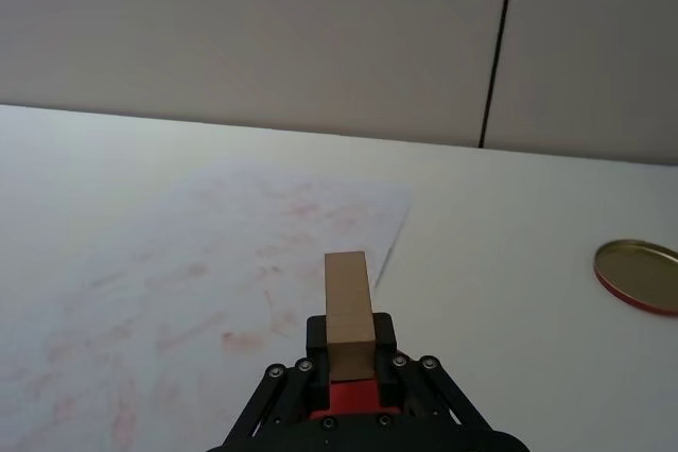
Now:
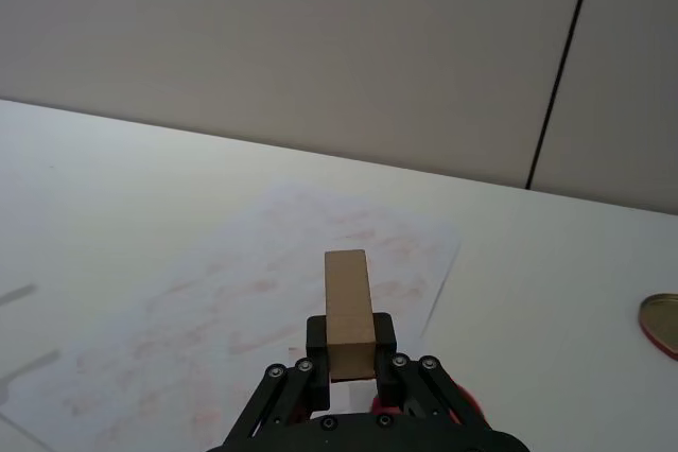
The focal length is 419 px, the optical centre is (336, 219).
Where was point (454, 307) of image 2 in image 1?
[404, 274]
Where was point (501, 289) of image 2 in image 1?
[452, 251]
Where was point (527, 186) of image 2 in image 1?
[480, 144]
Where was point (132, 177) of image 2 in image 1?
[54, 168]
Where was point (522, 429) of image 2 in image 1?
[477, 395]
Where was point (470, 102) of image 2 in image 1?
[411, 59]
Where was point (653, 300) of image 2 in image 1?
[607, 248]
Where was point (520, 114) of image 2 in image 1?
[464, 67]
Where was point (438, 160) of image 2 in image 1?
[385, 125]
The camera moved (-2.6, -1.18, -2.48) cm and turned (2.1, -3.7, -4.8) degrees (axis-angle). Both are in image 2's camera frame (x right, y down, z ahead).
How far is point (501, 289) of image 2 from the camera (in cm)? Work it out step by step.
Match in image 1: (452, 251)
Lens distortion: small
Without the rotation = (452, 251) rotated by (-2.1, 3.7, 4.8) degrees = (478, 278)
Parallax in x = 478 − 501 = -23 px
Pixels from centre = 478 − 336 = 142 px
Depth = (focal length × move right − pixels from centre × move ahead) ÷ parallax = (419 × (-2.6) − 142 × (-2.48)) ÷ (-23) = (-1089.4 − (-352.16)) ÷ (-23) = -737.24 ÷ (-23) = 32.1 cm
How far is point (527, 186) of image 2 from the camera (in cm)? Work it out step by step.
Match in image 1: (480, 144)
Lens distortion: small
Without the rotation = (480, 144) rotated by (-2.1, 3.7, 4.8) degrees = (515, 172)
Parallax in y = 172 − 186 = -14 px
Pixels from centre = 172 − 219 = -47 px
Depth = (focal length × move down − pixels from centre × move ahead) ÷ parallax = (419 × (-1.18) − (-47) × (-2.48)) ÷ (-14) = (-494.42 − 116.56) ÷ (-14) = -610.98 ÷ (-14) = 43.6 cm
